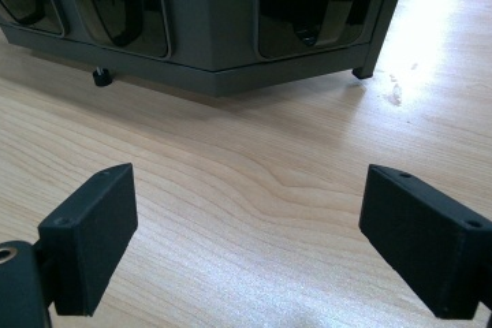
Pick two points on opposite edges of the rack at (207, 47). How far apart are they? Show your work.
Physical size ≈ 31.4 cm
Opposite edges: (25, 47), (381, 47)
Size in pixels = 381 - 25 = 356 px
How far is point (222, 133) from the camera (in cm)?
20.9
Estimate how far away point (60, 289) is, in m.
0.07
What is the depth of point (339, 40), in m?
0.20
